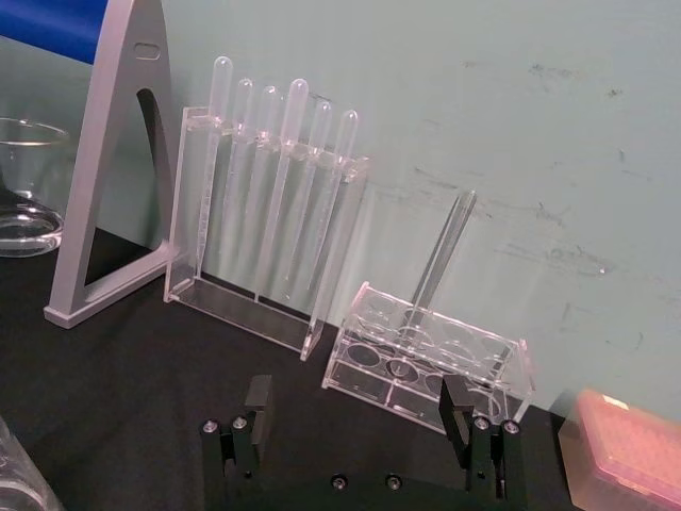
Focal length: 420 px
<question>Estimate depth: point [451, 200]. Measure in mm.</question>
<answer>about 368 mm</answer>
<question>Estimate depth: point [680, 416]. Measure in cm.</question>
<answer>about 37.0 cm</answer>
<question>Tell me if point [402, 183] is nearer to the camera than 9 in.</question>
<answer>no</answer>
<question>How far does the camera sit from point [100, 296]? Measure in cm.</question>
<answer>about 37.0 cm</answer>
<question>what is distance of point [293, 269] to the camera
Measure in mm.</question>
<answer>about 444 mm</answer>
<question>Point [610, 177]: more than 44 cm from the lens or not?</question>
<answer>no</answer>
